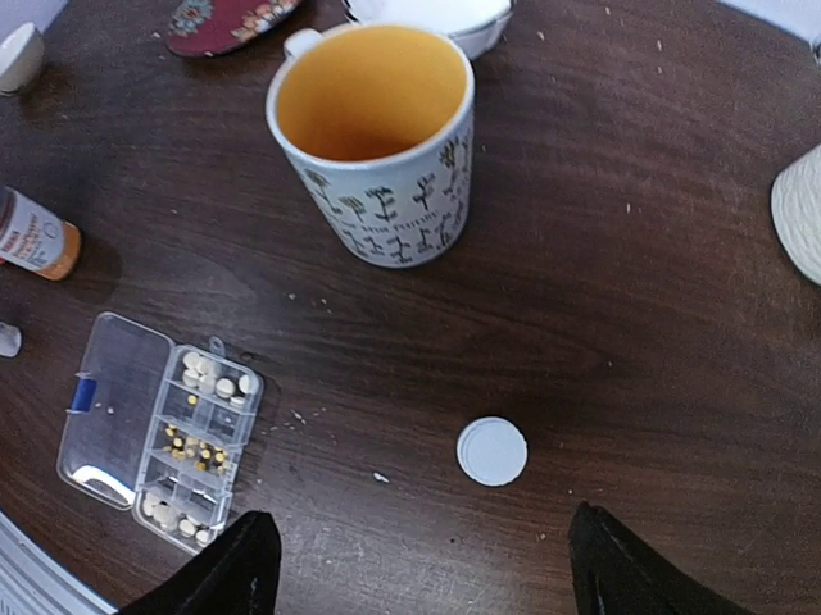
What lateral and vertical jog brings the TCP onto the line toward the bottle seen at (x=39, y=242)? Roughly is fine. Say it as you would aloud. Thirty centimetres to the left and three centimetres up
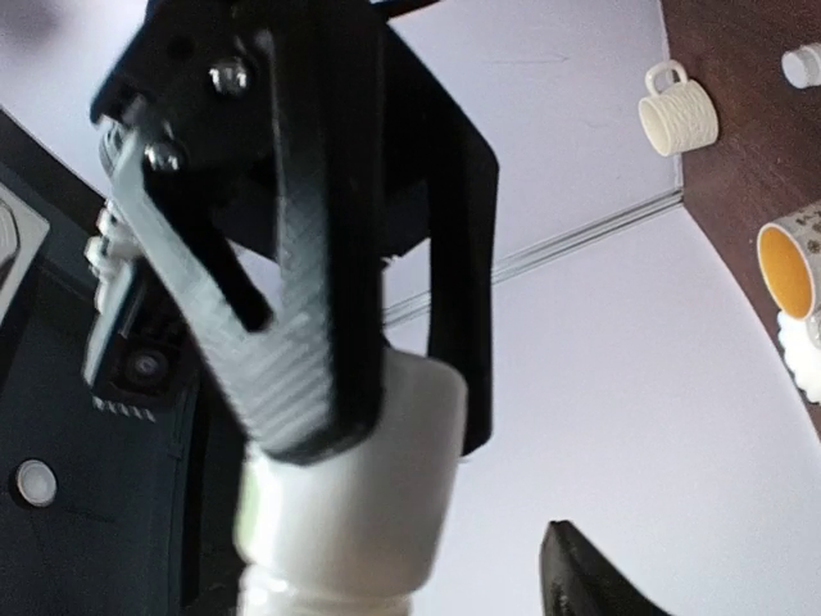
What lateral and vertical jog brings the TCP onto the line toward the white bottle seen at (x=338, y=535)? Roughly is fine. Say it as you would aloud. One centimetre to the left and four centimetres up
